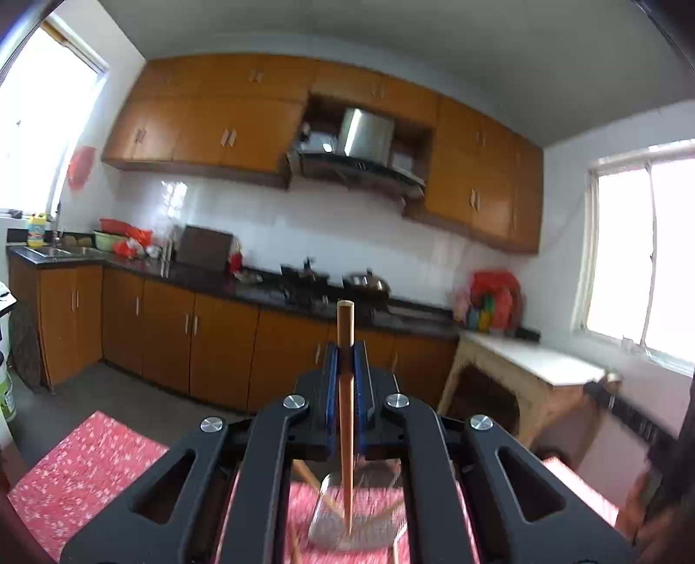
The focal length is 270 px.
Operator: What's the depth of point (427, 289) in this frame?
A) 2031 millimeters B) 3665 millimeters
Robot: A
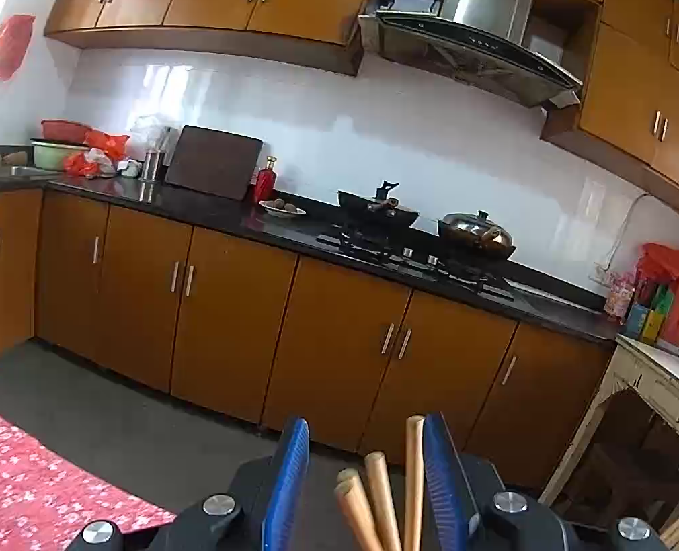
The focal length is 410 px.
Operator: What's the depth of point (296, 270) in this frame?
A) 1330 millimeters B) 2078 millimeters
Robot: A
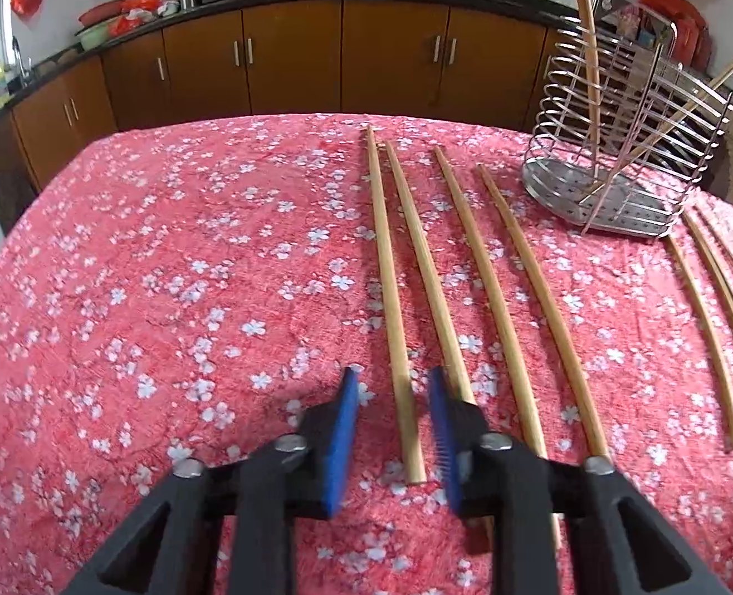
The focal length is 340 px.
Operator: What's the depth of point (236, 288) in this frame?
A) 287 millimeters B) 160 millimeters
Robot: B
